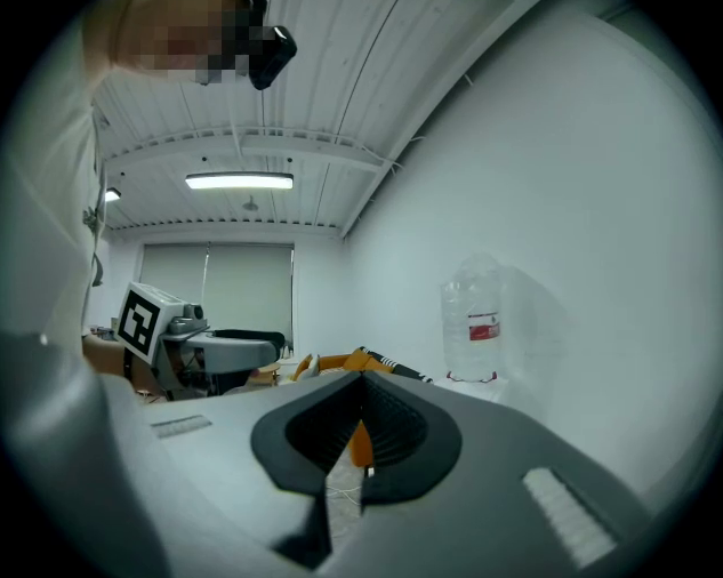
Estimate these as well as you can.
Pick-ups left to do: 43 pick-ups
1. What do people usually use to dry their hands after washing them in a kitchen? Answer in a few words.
A towel
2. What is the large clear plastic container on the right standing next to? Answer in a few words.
A white wall
3. How far off is the spot at pixel (360,335) from the bottle at (474,321)?
2.22 m
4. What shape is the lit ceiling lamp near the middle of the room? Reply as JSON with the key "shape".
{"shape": "long rectangle"}
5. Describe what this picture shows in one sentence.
A wide-angle view over a grey and black gripper shows a white room with a ribbed ceiling, a large clear plastic bottle by the wall, and another device carrying a black-and-white marker on the left.
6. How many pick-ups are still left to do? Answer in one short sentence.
There are 43 pick-ups left to do.
